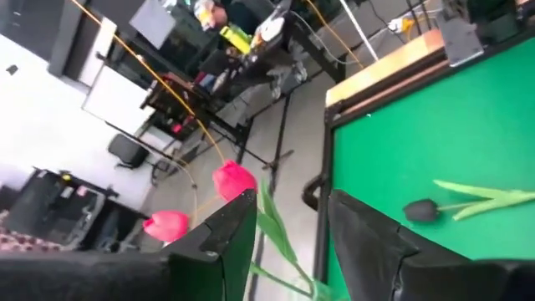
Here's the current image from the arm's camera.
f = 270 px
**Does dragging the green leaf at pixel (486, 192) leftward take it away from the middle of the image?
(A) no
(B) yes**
(A) no

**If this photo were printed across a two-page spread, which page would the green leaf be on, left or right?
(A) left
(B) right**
(B) right

